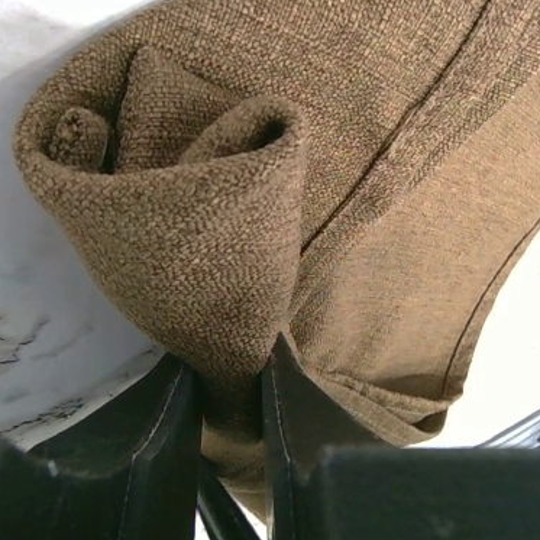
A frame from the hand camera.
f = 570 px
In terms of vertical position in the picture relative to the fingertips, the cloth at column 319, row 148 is further up.
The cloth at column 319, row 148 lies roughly 5 cm from the fingertips.
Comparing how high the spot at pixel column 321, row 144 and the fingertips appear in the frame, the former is higher.
